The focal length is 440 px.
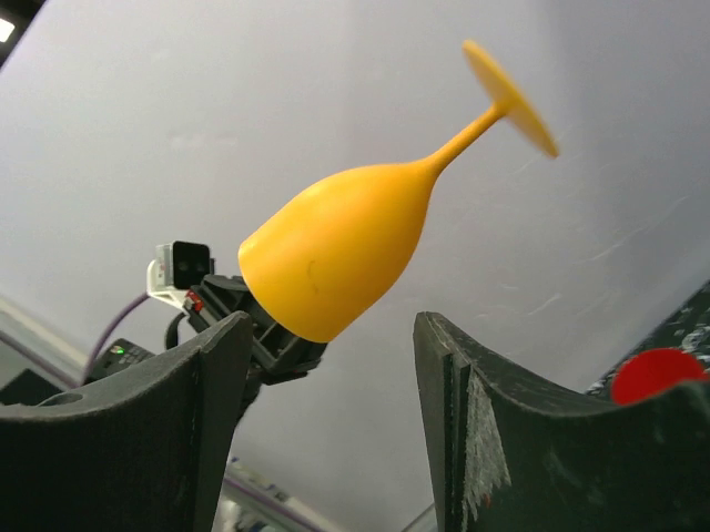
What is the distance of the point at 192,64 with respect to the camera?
1.905ft

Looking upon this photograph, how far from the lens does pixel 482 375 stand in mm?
87

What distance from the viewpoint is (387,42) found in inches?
23.08

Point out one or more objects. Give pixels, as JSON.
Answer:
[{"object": "glass", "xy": [344, 248]}]

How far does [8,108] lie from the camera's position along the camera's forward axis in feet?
1.915

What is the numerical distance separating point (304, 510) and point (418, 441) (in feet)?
0.764

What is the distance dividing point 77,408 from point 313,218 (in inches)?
6.43

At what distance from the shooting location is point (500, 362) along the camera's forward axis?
96 mm

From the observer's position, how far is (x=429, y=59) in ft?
1.952

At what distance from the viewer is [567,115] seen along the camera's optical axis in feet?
2.050

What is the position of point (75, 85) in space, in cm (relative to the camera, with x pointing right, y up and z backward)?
(-37.6, 24.8, -58.0)

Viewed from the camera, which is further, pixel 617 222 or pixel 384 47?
pixel 617 222

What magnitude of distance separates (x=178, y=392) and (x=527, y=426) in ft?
0.208

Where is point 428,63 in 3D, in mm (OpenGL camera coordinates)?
(100, 284, -597)

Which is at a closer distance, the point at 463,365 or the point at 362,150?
the point at 463,365

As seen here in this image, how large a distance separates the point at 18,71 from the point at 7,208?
7.45 inches

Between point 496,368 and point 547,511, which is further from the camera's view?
point 496,368

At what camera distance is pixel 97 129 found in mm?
596
